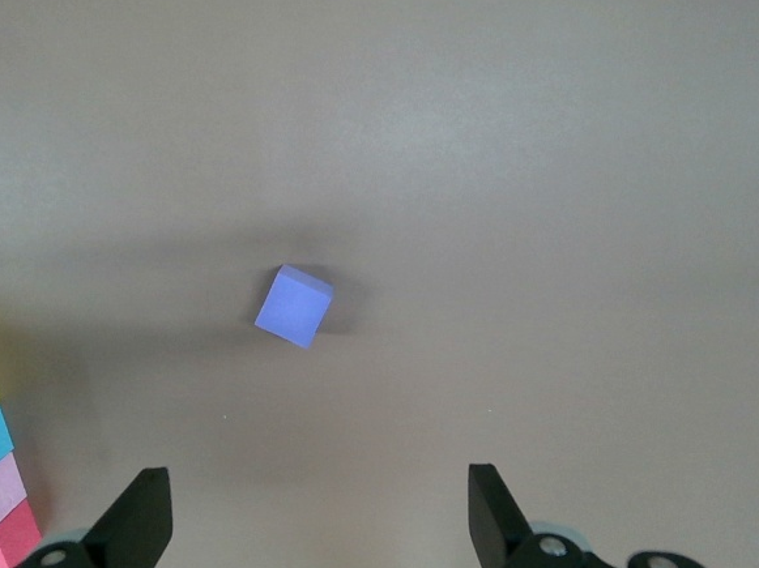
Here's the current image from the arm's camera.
Find the depth of the blue block located at (295,304). In centimetres, please. A rough figure will do. Just the number. Answer: 50
For alignment with the blue block located at (295,304), is a rightward move of the end effector required? Return a boolean. Answer: False
